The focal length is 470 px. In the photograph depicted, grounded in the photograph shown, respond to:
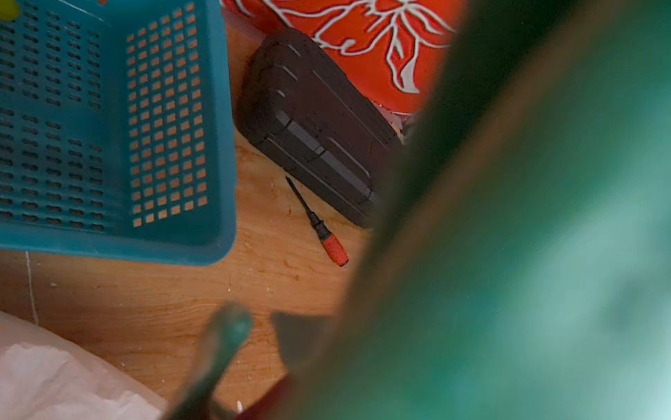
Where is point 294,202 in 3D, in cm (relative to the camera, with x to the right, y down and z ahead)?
(-4.7, -0.6, 58.3)

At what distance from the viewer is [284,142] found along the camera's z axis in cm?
52.7

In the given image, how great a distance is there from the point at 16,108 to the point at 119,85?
86mm

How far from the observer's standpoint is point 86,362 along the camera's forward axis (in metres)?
0.255

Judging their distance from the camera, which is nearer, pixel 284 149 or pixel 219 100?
pixel 219 100

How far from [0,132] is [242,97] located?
23.2 cm

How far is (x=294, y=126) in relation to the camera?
20.34 inches

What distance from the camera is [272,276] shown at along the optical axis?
519 mm

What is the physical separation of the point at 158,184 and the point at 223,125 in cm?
7.1

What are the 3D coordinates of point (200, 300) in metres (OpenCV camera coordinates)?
(-0.125, 0.081, 0.444)

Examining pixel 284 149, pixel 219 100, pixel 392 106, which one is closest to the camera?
pixel 219 100

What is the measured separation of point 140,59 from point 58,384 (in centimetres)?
28.4

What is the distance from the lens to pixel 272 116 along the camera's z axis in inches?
19.98

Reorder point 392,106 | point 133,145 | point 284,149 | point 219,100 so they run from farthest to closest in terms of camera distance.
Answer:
point 392,106 → point 284,149 → point 133,145 → point 219,100

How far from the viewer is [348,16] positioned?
0.646 metres

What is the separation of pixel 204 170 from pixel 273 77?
178 millimetres

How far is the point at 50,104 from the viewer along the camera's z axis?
1.290 ft

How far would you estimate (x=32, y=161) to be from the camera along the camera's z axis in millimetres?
370

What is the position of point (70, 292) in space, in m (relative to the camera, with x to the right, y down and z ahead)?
(-0.197, 0.060, 0.364)

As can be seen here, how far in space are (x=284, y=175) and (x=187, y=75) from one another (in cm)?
19.6

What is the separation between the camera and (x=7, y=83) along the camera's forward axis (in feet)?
1.227
